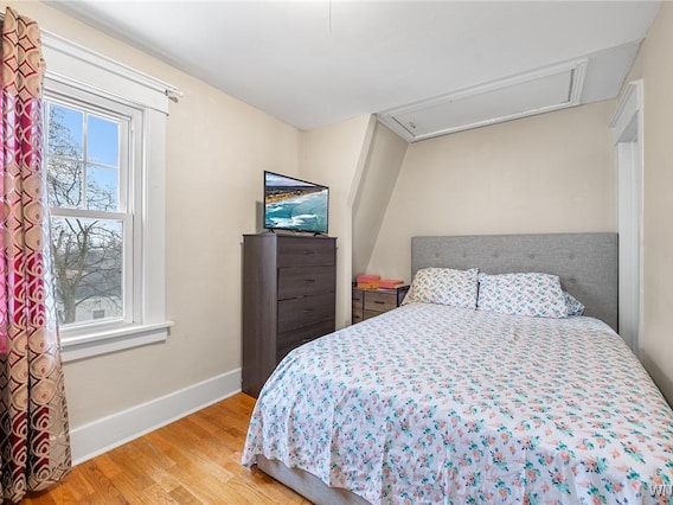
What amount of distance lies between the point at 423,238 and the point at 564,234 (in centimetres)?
118

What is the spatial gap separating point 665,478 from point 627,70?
246 centimetres

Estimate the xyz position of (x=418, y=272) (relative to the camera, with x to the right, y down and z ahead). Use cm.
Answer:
(80, 19, 306)

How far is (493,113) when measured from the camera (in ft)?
8.93

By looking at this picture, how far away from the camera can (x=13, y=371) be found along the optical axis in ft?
4.55

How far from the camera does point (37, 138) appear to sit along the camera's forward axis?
59.0 inches

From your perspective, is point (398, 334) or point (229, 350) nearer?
point (398, 334)

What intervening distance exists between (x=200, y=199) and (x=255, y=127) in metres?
0.85

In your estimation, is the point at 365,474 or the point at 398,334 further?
the point at 398,334

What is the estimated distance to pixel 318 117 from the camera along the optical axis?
2.90 m

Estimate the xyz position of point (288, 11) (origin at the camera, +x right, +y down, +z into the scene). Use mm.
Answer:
(-243, -1225, 1611)

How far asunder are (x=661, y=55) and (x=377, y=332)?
6.48 ft

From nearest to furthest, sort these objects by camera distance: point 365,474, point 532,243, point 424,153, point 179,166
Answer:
point 365,474 < point 179,166 < point 532,243 < point 424,153

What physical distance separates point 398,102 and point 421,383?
2.19 metres

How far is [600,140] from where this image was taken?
2.53 metres

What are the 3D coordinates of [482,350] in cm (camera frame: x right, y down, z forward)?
(75, 50, 160)

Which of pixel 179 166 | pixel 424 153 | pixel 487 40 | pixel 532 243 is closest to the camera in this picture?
pixel 487 40

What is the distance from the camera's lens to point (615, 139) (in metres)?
2.40

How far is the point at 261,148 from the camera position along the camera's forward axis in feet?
9.14

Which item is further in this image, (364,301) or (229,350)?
(364,301)

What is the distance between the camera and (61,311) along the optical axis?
175cm

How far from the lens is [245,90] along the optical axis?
7.99 feet

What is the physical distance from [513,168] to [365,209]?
55.8 inches
